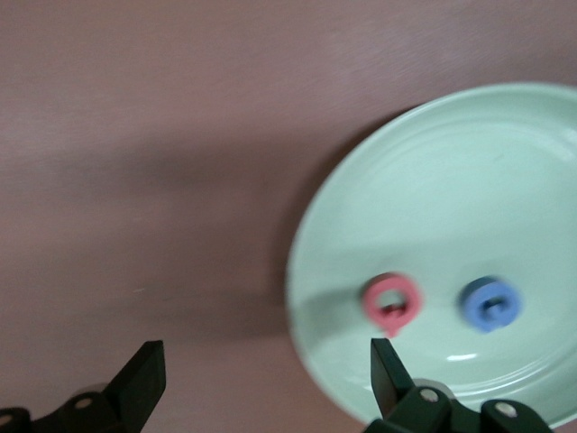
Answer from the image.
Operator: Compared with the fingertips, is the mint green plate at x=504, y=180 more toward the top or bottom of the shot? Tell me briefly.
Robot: The mint green plate at x=504, y=180 is nearer the top of the shot than the fingertips.
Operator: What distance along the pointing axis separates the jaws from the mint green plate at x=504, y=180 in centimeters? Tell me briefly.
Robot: About 2.6 cm, forward only.
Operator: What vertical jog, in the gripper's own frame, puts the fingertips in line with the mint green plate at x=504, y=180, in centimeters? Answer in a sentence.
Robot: Shift 7.7 cm up.
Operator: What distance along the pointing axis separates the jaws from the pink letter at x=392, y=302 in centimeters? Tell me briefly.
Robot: About 3.9 cm, forward only.
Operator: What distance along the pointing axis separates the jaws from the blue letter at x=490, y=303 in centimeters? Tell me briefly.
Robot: About 3.5 cm, forward only.
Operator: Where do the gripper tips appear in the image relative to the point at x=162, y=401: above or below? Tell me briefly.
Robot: In the image, the gripper tips are above the point at x=162, y=401.
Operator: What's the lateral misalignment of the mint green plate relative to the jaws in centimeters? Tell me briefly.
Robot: 12.3 cm right, more or less.
